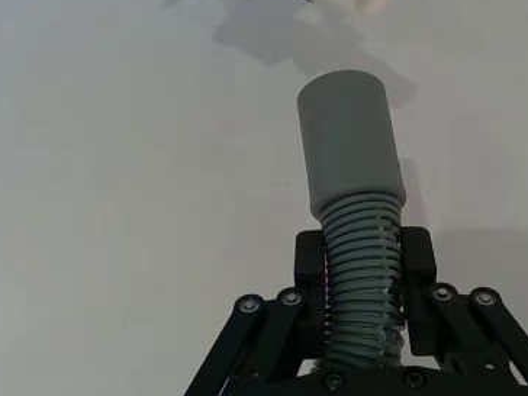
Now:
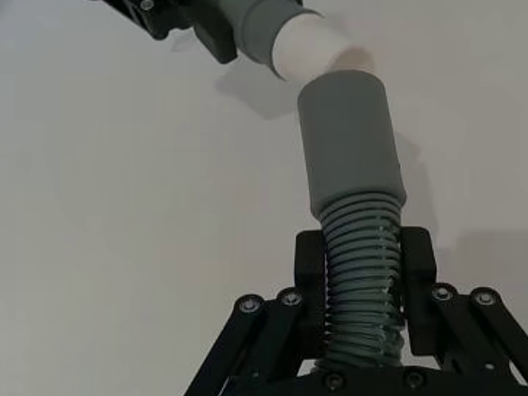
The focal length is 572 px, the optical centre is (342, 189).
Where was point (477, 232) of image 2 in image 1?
[463, 225]
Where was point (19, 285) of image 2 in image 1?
[1, 263]
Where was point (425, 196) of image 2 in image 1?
[413, 188]
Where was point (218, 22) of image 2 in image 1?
moved
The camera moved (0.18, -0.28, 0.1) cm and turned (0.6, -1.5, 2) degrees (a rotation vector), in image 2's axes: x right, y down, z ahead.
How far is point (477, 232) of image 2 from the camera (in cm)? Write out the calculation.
Match in image 1: (463, 225)
Lens distortion: small
With the camera's turn undone = (463, 225) rotated by (-0.6, 1.5, -2) degrees = (480, 227)
Shift in y = 227 − 232 = -5 px, too small to triangulate
Depth ≈ 27.7 cm
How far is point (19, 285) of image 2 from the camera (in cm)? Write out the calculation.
Match in image 1: (1, 263)
Lens distortion: small
With the camera's turn undone = (1, 263) rotated by (-0.6, 1.5, -2) degrees = (23, 279)
Shift in y = 279 − 285 = -6 px, too small to triangulate
Depth ≈ 30.4 cm
